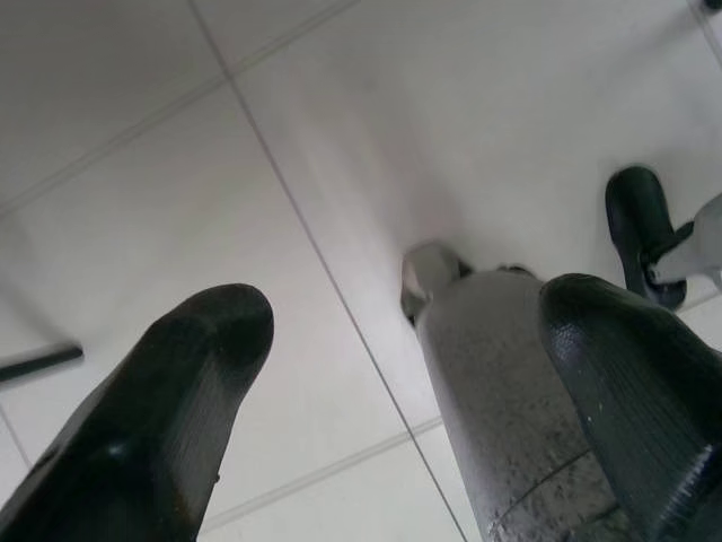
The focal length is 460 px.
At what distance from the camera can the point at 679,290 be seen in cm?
58.4

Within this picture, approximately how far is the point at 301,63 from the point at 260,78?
0.061 metres

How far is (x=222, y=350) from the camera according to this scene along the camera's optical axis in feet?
0.254

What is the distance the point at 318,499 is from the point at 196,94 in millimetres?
609

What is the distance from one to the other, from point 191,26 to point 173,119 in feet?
0.413

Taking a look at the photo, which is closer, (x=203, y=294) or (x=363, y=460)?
(x=203, y=294)

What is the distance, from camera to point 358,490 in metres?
0.672

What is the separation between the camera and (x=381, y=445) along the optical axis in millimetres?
665

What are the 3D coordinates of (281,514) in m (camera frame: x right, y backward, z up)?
(-0.124, -0.681, -0.366)

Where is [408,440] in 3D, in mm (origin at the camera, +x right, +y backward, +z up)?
(64, -659, -247)

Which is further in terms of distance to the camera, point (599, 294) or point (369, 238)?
point (369, 238)

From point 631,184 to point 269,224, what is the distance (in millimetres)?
480

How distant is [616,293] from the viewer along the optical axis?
0.082m

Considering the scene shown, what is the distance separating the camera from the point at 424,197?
61.5 centimetres

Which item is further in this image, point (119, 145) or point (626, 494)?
point (119, 145)

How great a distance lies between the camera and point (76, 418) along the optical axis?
6.0cm

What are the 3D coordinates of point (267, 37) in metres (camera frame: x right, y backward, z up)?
(-0.129, -0.612, 0.310)

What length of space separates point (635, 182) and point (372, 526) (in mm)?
600

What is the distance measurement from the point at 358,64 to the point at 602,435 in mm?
620

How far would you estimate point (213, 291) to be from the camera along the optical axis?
0.091 metres

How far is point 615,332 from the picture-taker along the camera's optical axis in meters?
0.074
